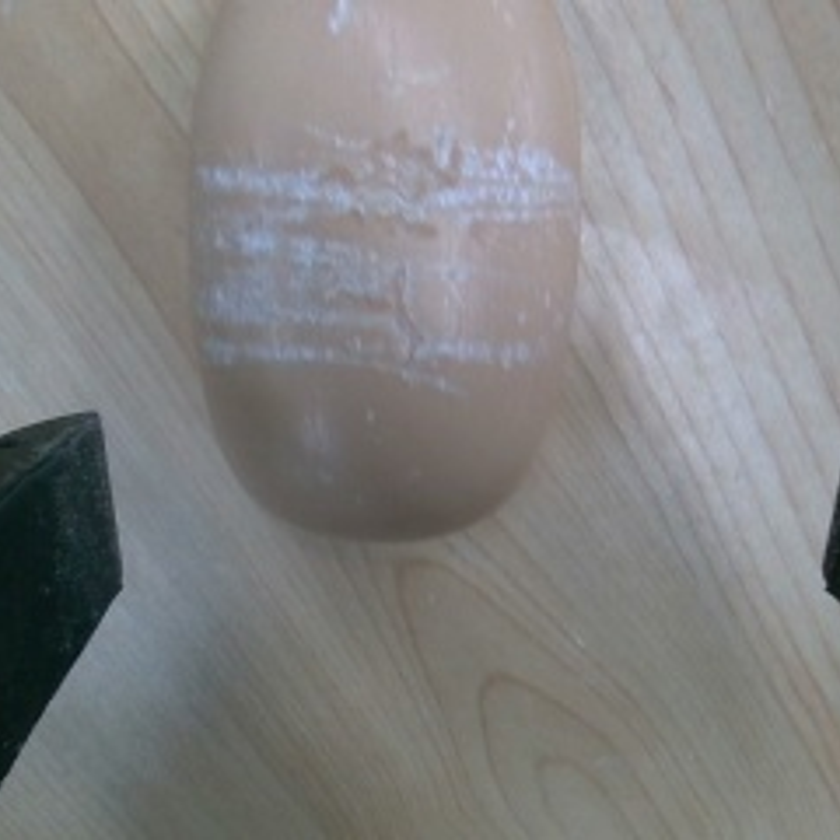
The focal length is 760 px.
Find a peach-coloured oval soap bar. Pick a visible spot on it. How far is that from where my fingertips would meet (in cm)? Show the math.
Where the fingertips would meet: at (489, 463), depth ≈ 11.2 cm
Peach-coloured oval soap bar: at (386, 264), depth ≈ 10.1 cm
Forward = object depth - fingertip depth = 10.1 - 11.2 = -1.1 cm
Right of the fingertips ≈ -1.4 cm
Down from the fingertips ≈ -2.7 cm
Straight-line distance = √(forward² + right² + down²) = √((-1.1)² + (-1.4)² + (-2.7)²) = 3.2 cm
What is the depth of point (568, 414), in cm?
13.6
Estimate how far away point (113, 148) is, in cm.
12.2
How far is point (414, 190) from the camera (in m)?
0.100
